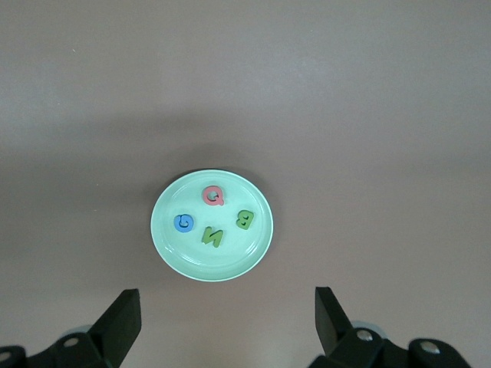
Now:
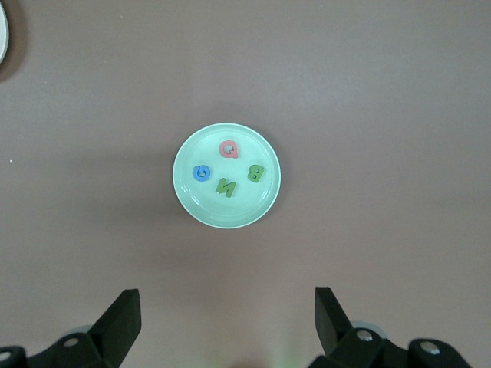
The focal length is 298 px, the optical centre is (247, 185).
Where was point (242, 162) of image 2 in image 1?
[229, 208]
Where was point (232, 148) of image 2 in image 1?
[216, 194]
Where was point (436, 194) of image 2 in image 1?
[439, 225]
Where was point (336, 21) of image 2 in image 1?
[327, 47]
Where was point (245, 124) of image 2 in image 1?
[230, 166]
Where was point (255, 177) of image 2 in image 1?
[244, 224]
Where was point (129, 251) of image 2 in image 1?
hidden
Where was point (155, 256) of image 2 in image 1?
hidden
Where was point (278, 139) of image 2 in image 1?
[267, 180]
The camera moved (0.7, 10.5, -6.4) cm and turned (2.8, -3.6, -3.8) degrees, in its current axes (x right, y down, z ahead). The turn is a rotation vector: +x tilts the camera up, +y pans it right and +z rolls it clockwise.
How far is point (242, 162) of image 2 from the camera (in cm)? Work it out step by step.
In image 1: (229, 208)
Lens distortion: small
Without the rotation = (229, 208) rotated by (-2.8, 3.6, 3.8) degrees = (246, 222)
Shift in y = 222 - 162 = 60 px
Pixels from centre = 222 - 185 = 37 px
Depth = (focal length * move down - pixels from centre * move ahead) / shift = (298 * 10.5 - 37 * (-6.4)) / 60 = (3129 - (-236.8)) / 60 = 3365.8 / 60 = 56.1 cm
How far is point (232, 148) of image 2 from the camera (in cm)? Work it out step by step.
In image 1: (216, 194)
Lens distortion: small
Without the rotation = (216, 194) rotated by (-2.8, 3.6, 3.8) degrees = (234, 207)
Shift in y = 207 - 148 = 59 px
Pixels from centre = 207 - 185 = 22 px
Depth = (focal length * move down - pixels from centre * move ahead) / shift = (298 * 10.5 - 22 * (-6.4)) / 59 = (3129 - (-140.8)) / 59 = 3269.8 / 59 = 55.4 cm
